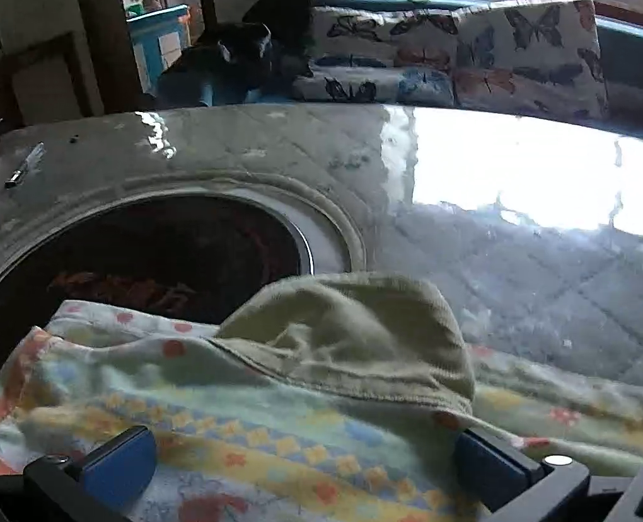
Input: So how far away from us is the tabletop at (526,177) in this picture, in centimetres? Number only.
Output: 34.0
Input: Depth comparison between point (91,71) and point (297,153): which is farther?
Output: point (91,71)
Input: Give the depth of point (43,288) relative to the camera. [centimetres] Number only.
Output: 27.6
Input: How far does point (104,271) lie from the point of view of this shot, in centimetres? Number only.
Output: 28.3
